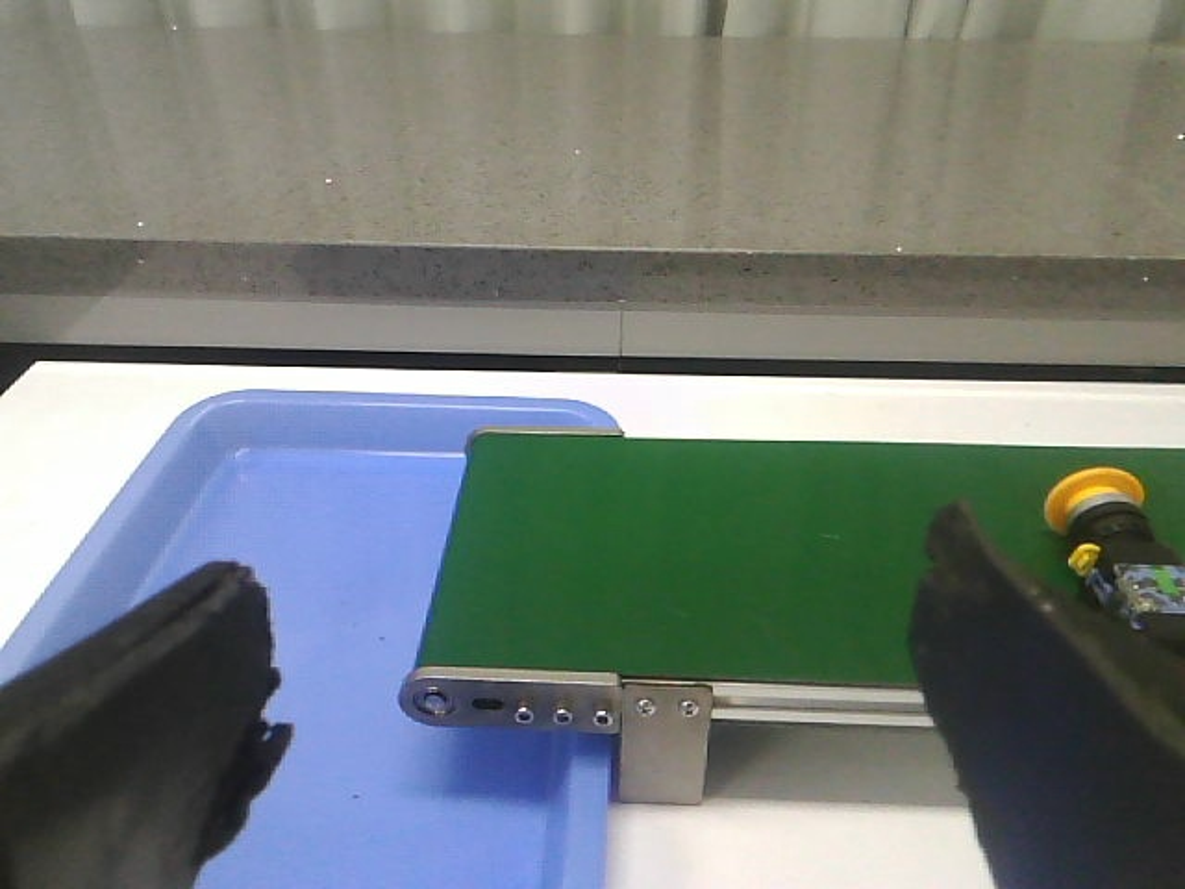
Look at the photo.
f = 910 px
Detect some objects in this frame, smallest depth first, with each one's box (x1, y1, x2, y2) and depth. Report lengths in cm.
- black and yellow tool: [1044, 467, 1185, 645], 34.3 cm
- green board: [418, 433, 1185, 685], 38.5 cm
- blue plastic tray: [0, 393, 615, 889], 51.2 cm

